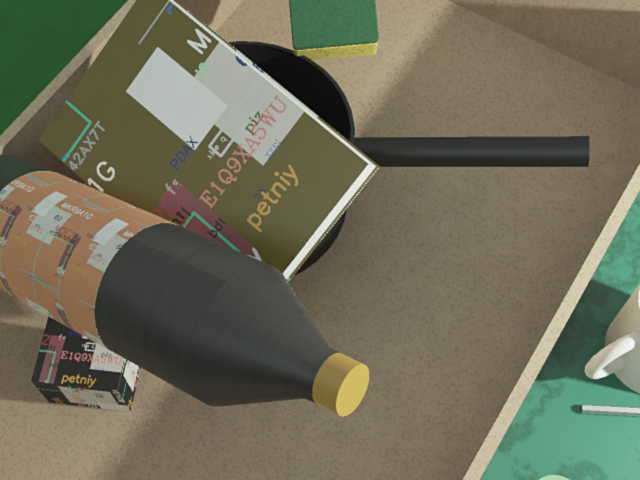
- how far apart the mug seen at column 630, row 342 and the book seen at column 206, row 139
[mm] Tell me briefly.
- Estimated: 318 mm.
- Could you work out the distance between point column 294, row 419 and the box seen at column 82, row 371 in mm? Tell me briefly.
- About 156 mm apart.
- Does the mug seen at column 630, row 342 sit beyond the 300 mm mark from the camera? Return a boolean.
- True
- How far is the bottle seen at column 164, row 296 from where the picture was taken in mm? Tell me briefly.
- Roughly 522 mm.
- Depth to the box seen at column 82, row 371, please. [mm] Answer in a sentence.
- It's roughly 653 mm from the lens.
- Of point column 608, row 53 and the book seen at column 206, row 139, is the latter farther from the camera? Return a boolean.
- False
